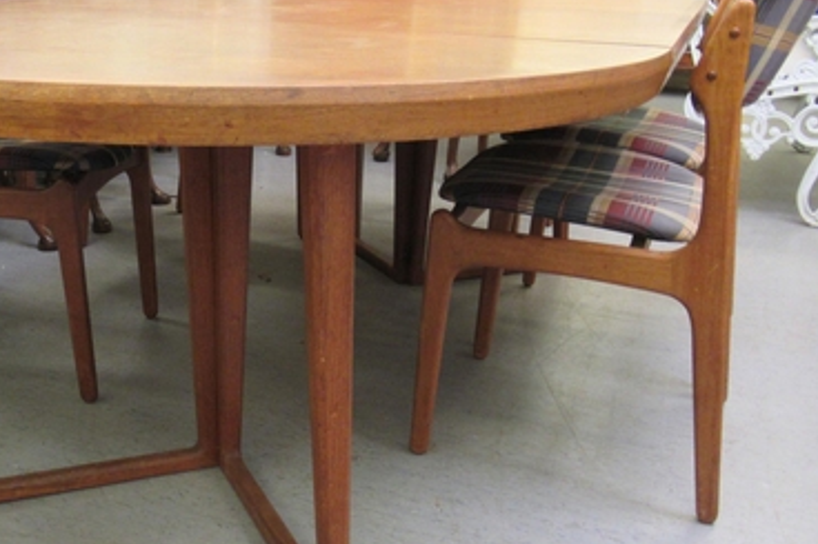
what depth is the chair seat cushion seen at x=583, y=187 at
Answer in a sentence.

The depth at the chair seat cushion seen at x=583, y=187 is 2.22 m.

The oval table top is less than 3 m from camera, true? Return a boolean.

True

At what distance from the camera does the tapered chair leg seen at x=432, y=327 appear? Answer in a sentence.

The tapered chair leg seen at x=432, y=327 sits 2.27 m from the camera.

